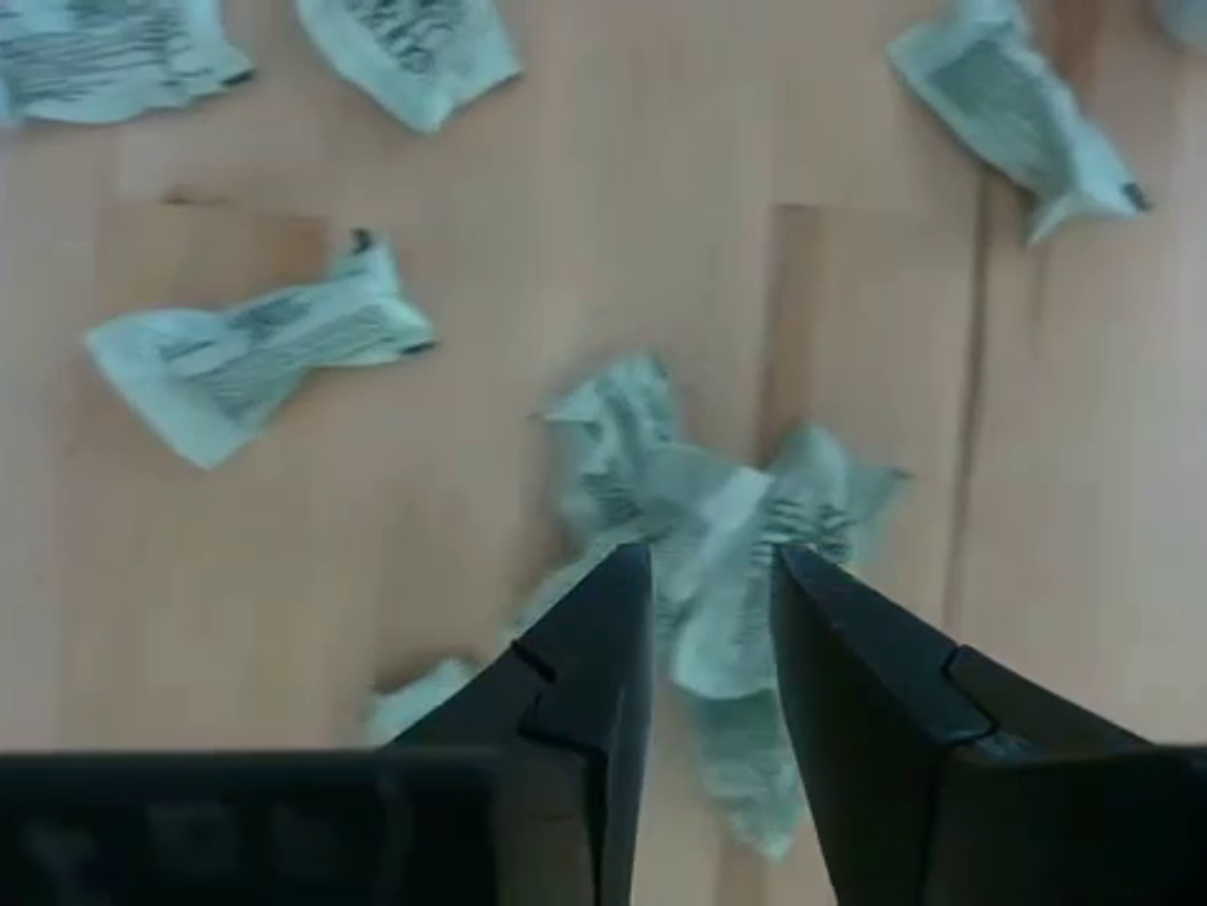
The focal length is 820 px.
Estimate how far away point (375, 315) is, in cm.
15.2
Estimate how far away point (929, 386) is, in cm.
16.9
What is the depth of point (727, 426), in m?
0.166
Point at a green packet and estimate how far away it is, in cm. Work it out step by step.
Pixel: (207, 368)
Edge pixels: (134, 408), (396, 268)
Size in pixels = sqrt((396 - 134)^2 + (408 - 268)^2) = 297 px
True size: about 5.4 cm
Distance from the camera = focal length * true size / size in pixels = 820 * 5.4 / 297 = 14.9 cm
